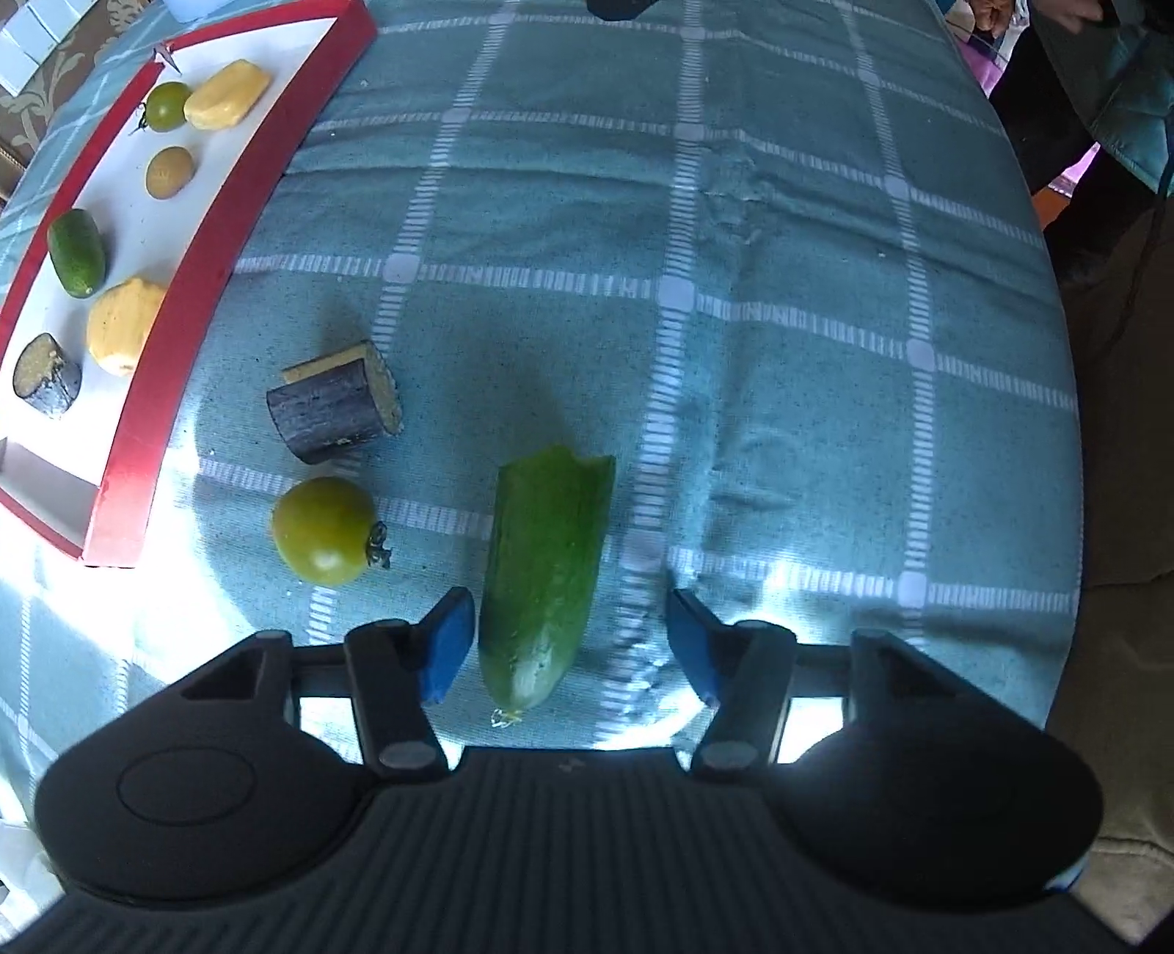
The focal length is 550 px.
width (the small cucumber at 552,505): 3 centimeters.
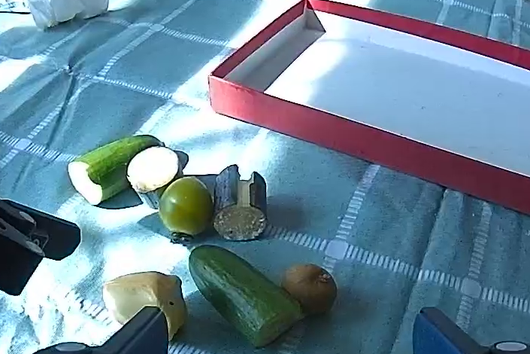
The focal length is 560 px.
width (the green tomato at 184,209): 3 centimeters.
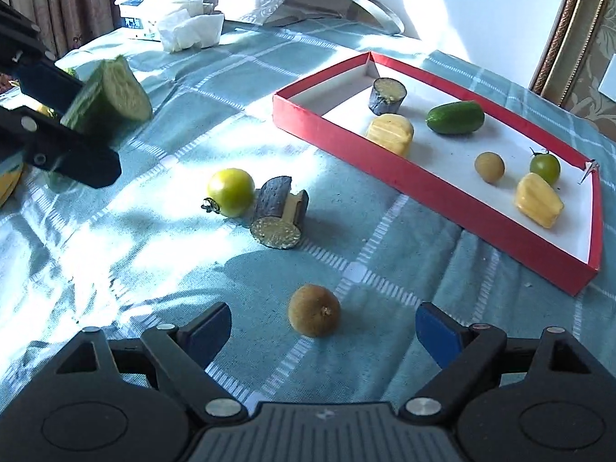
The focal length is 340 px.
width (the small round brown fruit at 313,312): 3 centimeters.
